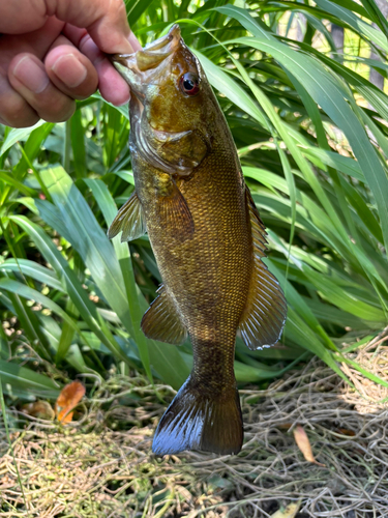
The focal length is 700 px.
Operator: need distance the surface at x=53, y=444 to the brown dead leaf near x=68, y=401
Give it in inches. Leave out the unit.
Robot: 1.8
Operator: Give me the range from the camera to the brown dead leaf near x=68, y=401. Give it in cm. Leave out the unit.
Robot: 64.7
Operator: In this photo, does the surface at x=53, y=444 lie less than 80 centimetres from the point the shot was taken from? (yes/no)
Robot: Yes
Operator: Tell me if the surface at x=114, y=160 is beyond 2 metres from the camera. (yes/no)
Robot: No
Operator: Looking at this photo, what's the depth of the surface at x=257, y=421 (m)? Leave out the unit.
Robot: 0.653
